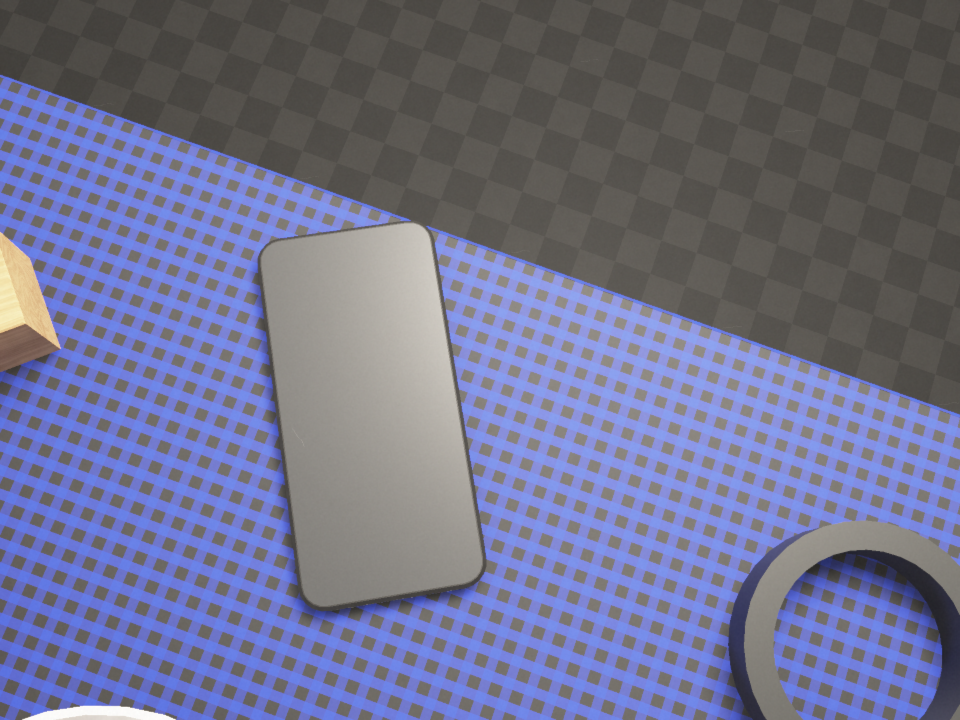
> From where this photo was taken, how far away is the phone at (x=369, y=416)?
18.1 in
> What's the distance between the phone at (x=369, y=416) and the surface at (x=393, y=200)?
40.5 in
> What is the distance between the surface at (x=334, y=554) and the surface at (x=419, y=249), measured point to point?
5.2 in
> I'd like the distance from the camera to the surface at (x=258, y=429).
18.3 in
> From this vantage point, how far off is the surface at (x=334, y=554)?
17.6 in
